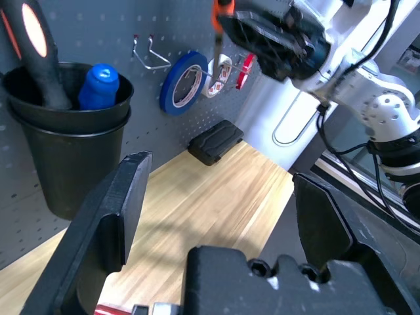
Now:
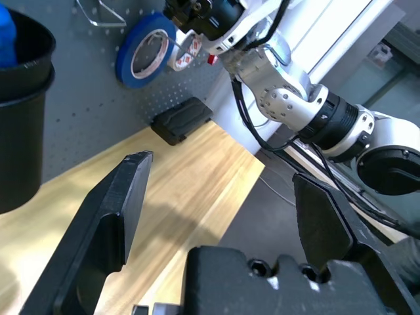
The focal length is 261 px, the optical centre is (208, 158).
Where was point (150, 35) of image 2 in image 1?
[187, 70]
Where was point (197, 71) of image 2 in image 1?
[226, 97]
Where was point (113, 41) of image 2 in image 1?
[158, 79]
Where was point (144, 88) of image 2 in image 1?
[182, 115]
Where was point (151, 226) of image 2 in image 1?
[195, 240]
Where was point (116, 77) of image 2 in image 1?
[160, 107]
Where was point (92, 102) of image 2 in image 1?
[141, 131]
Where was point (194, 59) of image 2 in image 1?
[224, 86]
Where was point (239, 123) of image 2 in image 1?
[269, 141]
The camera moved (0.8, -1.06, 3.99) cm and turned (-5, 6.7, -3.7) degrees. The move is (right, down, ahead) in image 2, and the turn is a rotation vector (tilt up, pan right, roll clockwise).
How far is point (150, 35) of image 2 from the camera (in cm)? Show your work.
In image 1: (187, 70)
Lens distortion: small
Without the rotation = (187, 70) rotated by (5, -6.7, 3.7) degrees = (161, 40)
Parallax in x = 161 − 150 = 11 px
Pixels from centre = 161 − 208 = -47 px
Depth = (focal length × move right − pixels from centre × move ahead) / parallax = (261 × 0.8 − (-47) × 3.99) / 11 = (208.8 − (-187.53)) / 11 = 396.33 / 11 = 36.0 cm
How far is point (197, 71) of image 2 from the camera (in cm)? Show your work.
In image 1: (226, 97)
Lens distortion: small
Without the rotation = (226, 97) rotated by (5, -6.7, 3.7) degrees = (200, 73)
Parallax in x = 200 − 197 = 3 px, too small to triangulate
Estimated depth ≈ 61.6 cm
